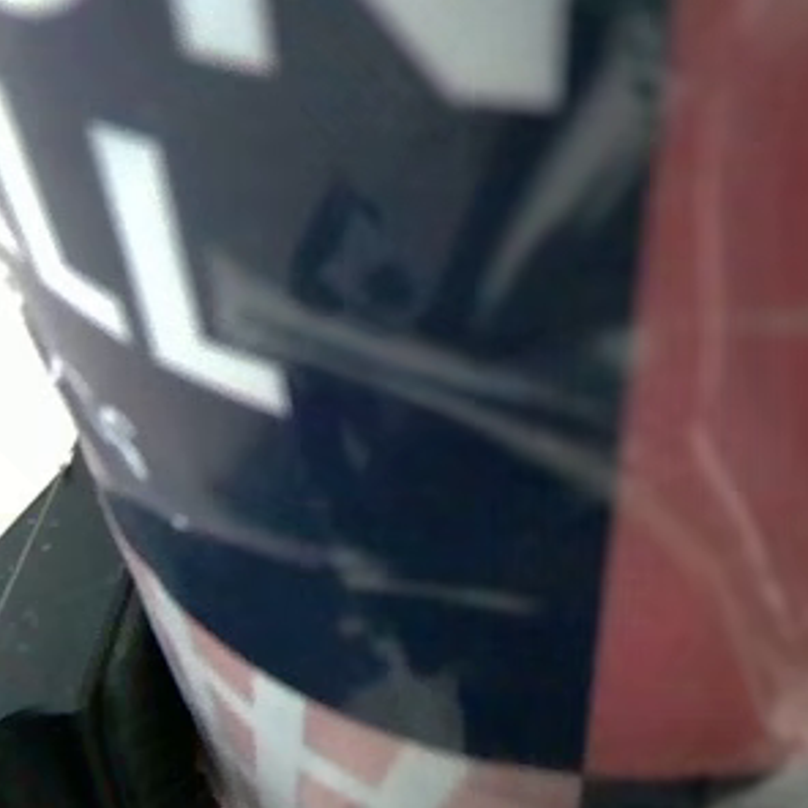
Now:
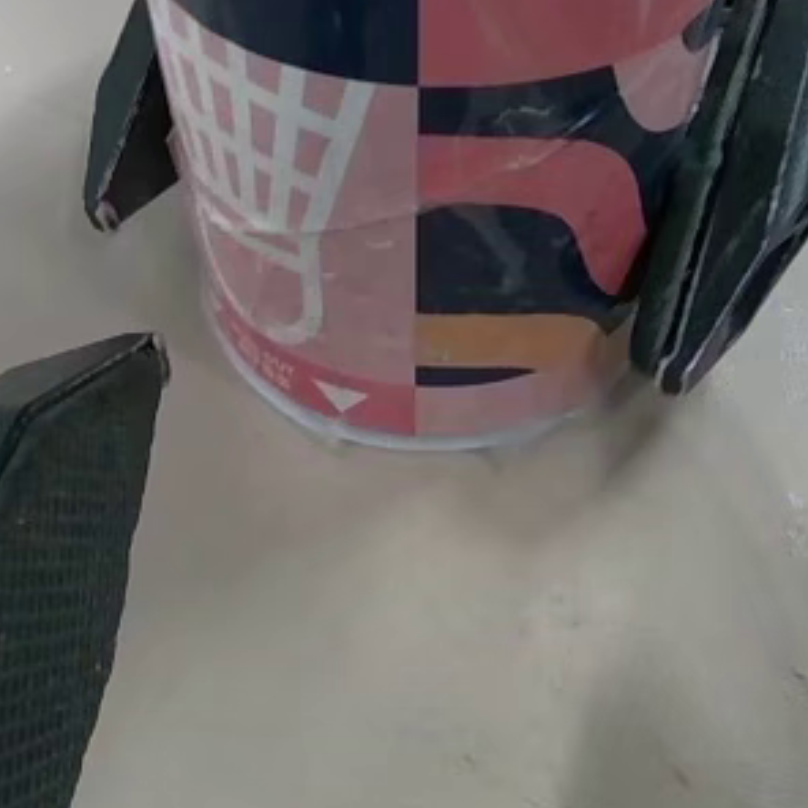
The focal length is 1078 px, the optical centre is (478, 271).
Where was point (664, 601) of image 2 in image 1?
out of view
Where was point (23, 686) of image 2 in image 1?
on the gripper
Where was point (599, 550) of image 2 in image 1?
out of view
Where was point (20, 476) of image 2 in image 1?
on the gripper
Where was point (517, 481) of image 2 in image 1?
out of view
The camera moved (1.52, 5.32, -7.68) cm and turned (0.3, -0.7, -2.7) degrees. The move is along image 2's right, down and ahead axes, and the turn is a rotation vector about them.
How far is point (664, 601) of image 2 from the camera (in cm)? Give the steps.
Same point in image 1: out of view, so can't triangulate
Depth by eye ≈ 11.4 cm
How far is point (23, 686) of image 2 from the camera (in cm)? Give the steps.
Same point in image 1: it moves with the camera, so can't triangulate
Depth by eye ≈ 6.8 cm
